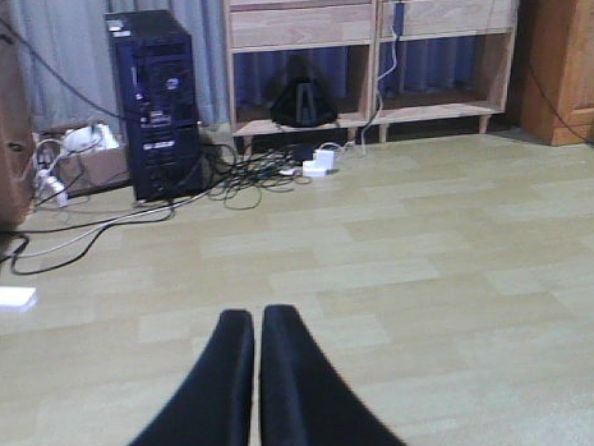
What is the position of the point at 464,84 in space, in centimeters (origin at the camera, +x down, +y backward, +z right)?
(-66.2, -306.5, 79.8)

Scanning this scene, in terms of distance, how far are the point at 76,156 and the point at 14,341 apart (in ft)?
2.86

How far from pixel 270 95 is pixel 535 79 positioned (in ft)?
3.73

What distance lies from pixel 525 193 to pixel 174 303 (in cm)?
132.1

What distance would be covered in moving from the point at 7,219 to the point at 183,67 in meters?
0.79

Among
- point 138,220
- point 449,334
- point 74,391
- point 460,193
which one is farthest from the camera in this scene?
point 460,193

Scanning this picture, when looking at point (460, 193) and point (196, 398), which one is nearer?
point (196, 398)

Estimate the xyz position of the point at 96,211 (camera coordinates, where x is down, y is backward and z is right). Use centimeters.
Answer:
(-4.0, -219.7, -70.8)

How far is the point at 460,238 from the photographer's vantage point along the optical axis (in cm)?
202.7

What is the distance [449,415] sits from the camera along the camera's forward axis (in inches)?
53.68

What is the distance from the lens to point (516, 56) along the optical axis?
281.5 centimetres

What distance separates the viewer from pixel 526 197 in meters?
2.28

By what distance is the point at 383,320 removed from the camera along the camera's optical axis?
64.95 inches

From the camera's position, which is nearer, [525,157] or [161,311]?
[161,311]

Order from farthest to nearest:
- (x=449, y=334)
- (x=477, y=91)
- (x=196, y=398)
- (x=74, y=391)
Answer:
(x=477, y=91) > (x=449, y=334) > (x=74, y=391) > (x=196, y=398)

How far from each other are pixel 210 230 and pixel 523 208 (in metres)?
1.06

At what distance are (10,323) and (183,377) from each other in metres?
0.53

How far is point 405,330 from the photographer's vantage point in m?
1.61

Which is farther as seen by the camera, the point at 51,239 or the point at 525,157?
the point at 525,157

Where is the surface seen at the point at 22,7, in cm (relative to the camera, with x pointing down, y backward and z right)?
(-88.2, -249.7, -112.0)

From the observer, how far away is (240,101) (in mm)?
2859

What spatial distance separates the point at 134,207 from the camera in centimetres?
222.5

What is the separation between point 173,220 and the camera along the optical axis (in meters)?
2.13
